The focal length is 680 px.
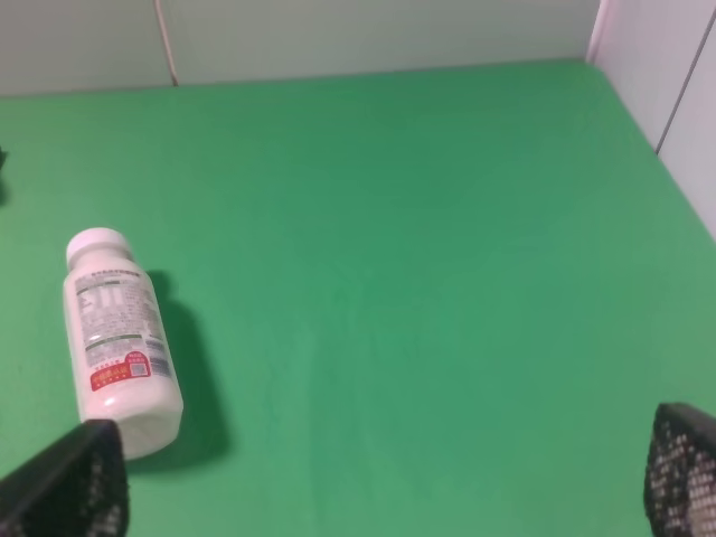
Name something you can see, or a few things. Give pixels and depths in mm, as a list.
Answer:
- bottle (119,341): 382 mm

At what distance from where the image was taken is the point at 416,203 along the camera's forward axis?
538mm

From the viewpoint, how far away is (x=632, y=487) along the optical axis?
389 millimetres

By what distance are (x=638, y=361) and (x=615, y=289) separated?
0.059 m

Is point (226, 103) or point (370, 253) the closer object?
point (370, 253)

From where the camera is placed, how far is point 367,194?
545mm

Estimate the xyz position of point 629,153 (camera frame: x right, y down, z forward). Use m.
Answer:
(0.234, -0.102, 0.597)

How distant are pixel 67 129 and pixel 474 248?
0.363 meters

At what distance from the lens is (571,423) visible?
0.413 meters

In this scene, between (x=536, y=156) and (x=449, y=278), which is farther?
(x=536, y=156)

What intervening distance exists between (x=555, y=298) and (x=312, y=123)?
27.2cm

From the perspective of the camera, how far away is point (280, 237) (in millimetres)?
507

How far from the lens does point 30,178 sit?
0.545m

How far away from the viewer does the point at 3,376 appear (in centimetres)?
41.8

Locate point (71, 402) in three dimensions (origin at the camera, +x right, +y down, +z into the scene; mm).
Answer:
(-172, 78, 410)

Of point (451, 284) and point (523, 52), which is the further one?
point (523, 52)

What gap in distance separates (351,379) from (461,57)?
1.343ft

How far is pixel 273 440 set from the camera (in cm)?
38.9
